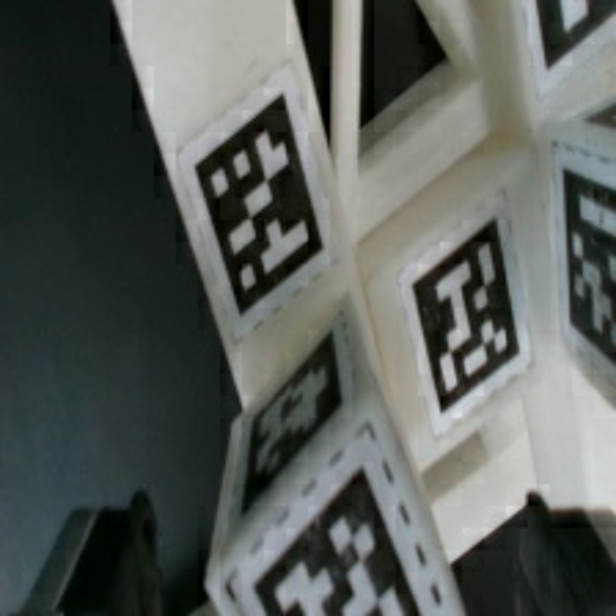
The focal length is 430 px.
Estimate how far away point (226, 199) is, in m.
0.09
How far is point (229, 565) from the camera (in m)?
0.07
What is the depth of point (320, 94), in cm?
18.4
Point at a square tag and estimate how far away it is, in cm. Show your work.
Position in the image: (257, 196)
Edge pixels: (199, 219), (321, 186)
Size in the image = √((321 - 199)² + (219 - 186)²) = 126 px
Actual size ≈ 2.6 cm
Depth = focal length × actual size / size in the image = 430 × 2.6 / 126 = 8.9 cm
